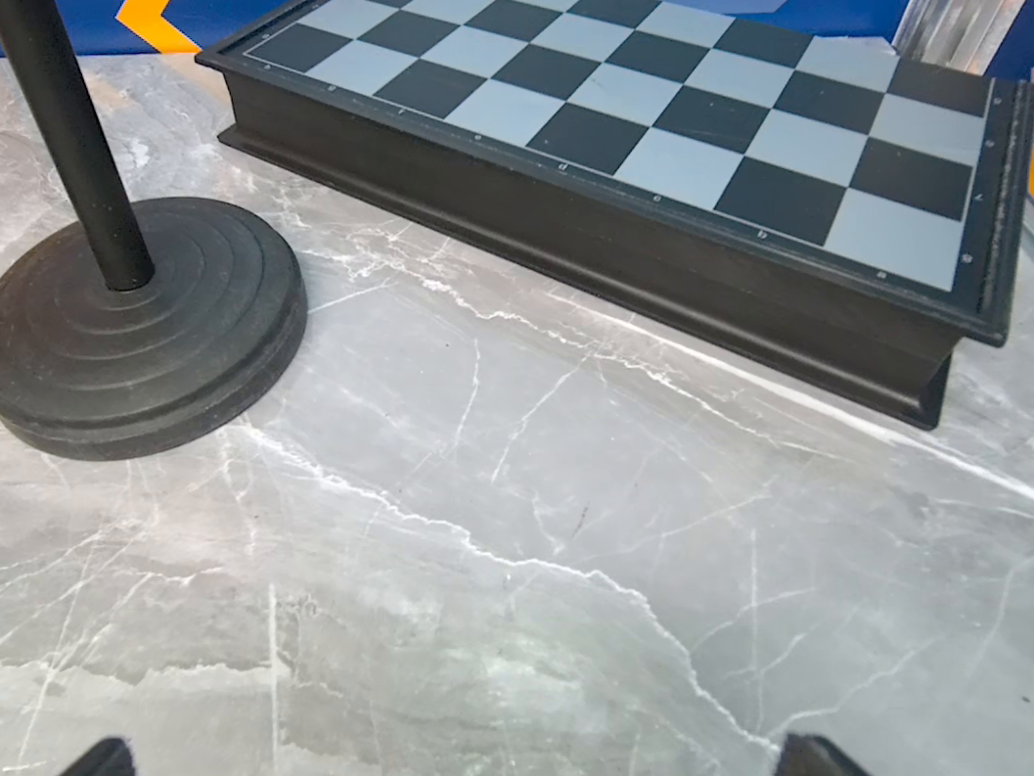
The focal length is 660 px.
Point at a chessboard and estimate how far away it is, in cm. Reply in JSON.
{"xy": [771, 184], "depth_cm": 22.8}
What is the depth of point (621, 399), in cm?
22.2
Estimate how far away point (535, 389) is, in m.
0.224
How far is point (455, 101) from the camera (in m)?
0.266
